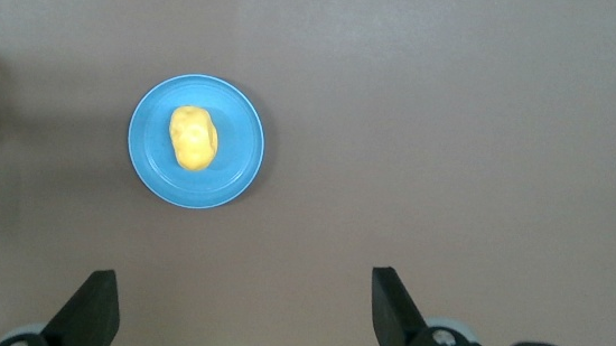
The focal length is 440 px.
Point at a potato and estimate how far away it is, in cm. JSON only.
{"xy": [194, 140], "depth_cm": 59.3}
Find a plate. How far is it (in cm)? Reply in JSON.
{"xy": [236, 167], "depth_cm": 64.8}
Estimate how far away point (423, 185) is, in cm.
65.1
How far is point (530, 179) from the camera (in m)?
0.644
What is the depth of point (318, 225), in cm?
66.5
